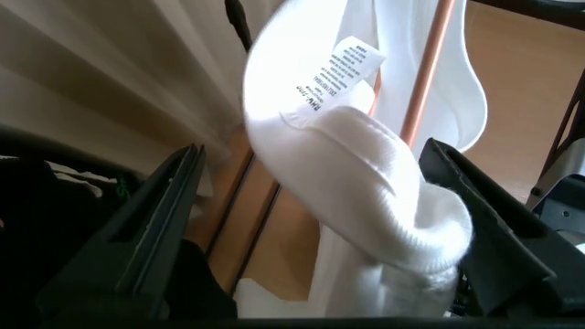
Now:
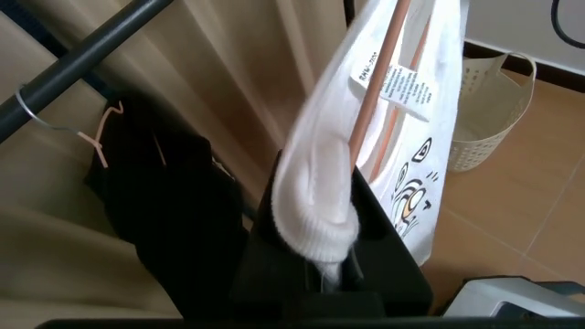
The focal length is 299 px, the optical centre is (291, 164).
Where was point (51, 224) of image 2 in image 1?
out of view
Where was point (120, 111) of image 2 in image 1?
out of view
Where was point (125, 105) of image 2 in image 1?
out of view
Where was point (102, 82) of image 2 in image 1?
out of view
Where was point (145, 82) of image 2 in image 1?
out of view
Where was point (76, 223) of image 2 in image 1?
out of view
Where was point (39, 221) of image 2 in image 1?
out of view
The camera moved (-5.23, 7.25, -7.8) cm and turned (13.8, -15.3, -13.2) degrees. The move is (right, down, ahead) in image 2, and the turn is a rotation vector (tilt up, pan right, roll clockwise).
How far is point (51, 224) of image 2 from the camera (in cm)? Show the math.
Match in image 1: out of view, so can't triangulate
Depth ≈ 53.1 cm
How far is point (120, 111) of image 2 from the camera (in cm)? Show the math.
Match in image 1: out of view, so can't triangulate
Depth ≈ 43.9 cm
